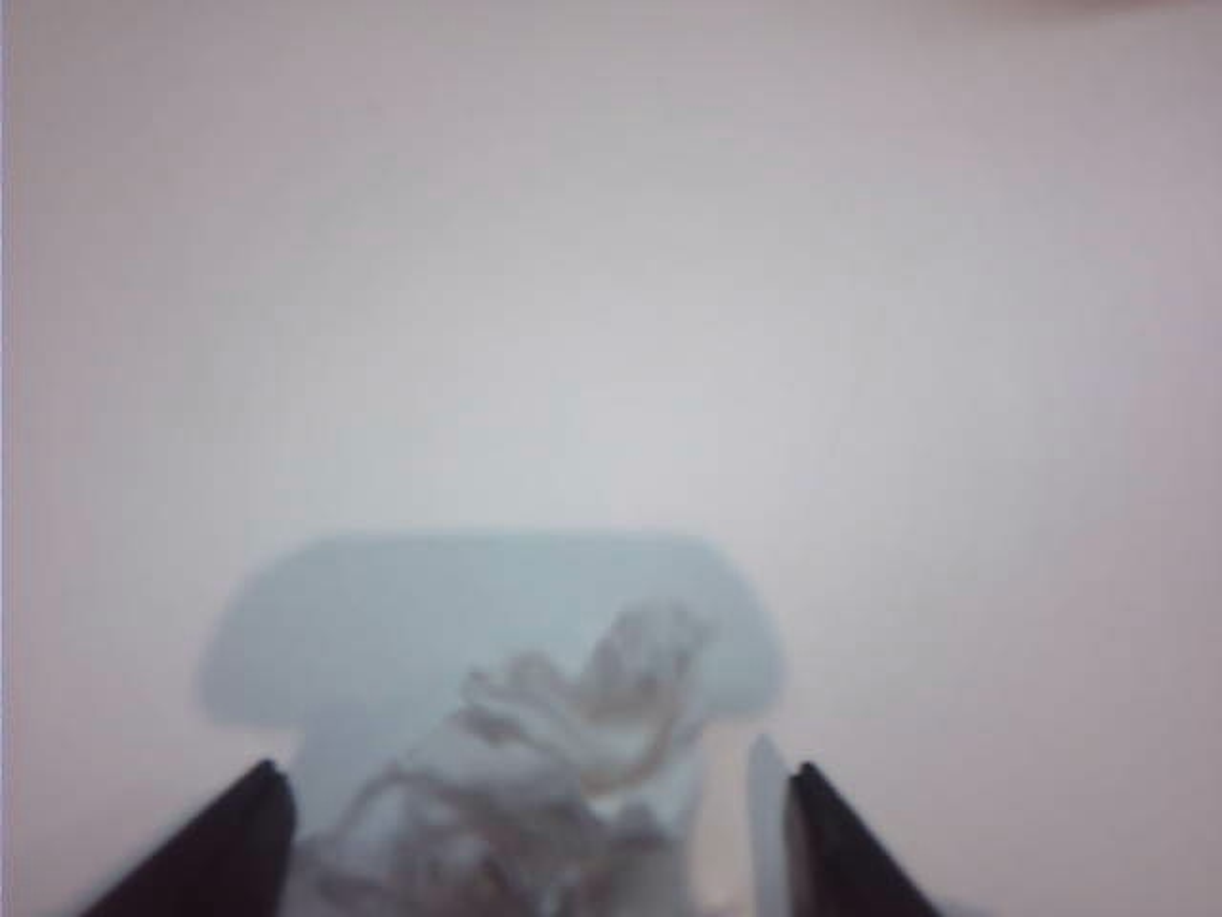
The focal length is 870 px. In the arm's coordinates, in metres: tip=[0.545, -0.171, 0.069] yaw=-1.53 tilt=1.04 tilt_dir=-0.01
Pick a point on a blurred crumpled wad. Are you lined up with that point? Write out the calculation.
Blurred crumpled wad: pixel (575, 719)
Going straight down, the gripper lands at: (540, 814)
Offset right in the image ~ 0.004 m
Offset up in the image ~ 0.013 m
Image right, in the arm's axes = (cos(yaw), sin(yaw)) = (cos(-1.53), sin(-1.53)) = (0.041, -0.999)
Image up, in the arm's axes = (-sin(yaw), cos(yaw)) = (0.999, 0.041)
Move = offset right * image right + offset up * image up = 0.004 * (0.041, -0.999) + 0.013 * (0.999, 0.041) = (0.013, -0.003) m
New position = tip + move = (0.545, -0.171) + (0.013, -0.003) = (0.558, -0.174) m
Length of the move = sqrt(0.013**2 + (-0.003)**2) = 0.013 m
Lined up (within 0.02 m)? 0.013 < 0.02, so yes
